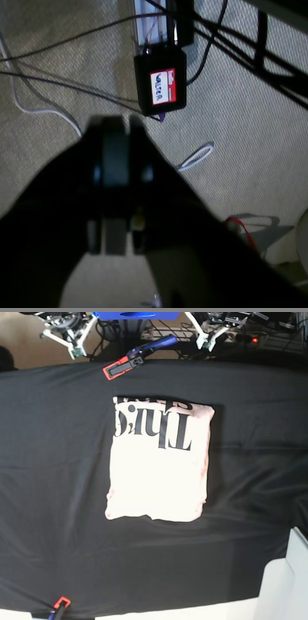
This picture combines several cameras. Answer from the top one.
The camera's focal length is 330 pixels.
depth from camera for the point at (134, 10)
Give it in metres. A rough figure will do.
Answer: 0.60m
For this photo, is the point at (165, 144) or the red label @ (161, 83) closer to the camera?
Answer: The red label @ (161, 83)
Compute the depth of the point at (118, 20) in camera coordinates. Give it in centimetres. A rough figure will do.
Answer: 60cm
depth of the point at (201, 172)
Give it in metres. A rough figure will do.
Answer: 0.92m
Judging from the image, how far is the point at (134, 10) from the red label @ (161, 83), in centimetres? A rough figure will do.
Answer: 14cm
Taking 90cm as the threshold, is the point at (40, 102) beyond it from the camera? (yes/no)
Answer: No
